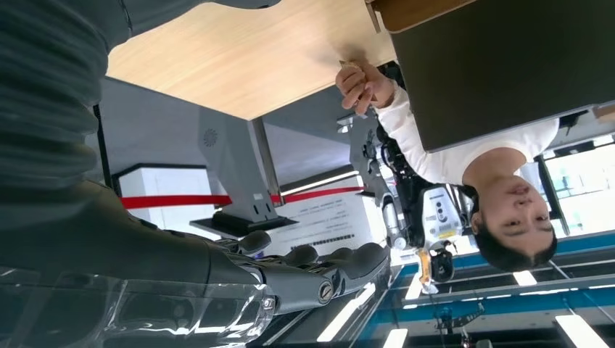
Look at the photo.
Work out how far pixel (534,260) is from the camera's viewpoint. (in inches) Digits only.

28.7

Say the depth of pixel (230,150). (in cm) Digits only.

152.0

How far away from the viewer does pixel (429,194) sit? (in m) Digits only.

2.035

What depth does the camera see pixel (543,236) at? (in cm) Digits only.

71.6

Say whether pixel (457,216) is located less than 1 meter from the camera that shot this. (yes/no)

No.

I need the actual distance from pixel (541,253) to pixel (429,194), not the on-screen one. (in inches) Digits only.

52.8

